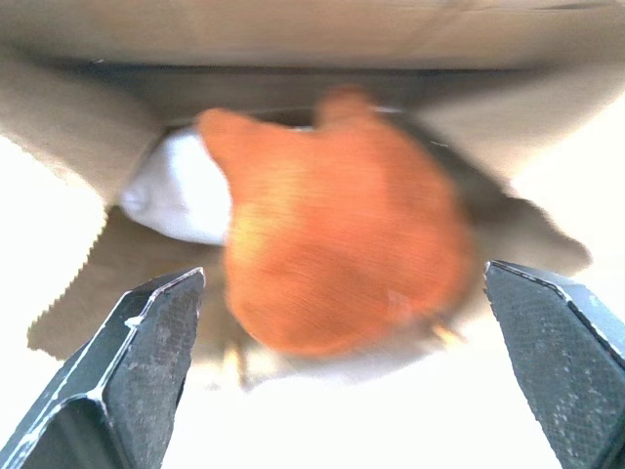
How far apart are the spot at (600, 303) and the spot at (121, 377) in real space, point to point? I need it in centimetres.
Approximately 8.6 centimeters
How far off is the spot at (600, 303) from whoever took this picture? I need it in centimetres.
Approximately 7.2 centimeters
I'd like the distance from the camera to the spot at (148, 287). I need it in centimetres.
Approximately 8.3 centimeters
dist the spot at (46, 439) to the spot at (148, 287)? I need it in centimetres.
Approximately 3.5 centimeters
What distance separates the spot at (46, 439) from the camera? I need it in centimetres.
Approximately 5.4 centimeters
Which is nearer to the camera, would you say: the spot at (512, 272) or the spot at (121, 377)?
The spot at (121, 377)
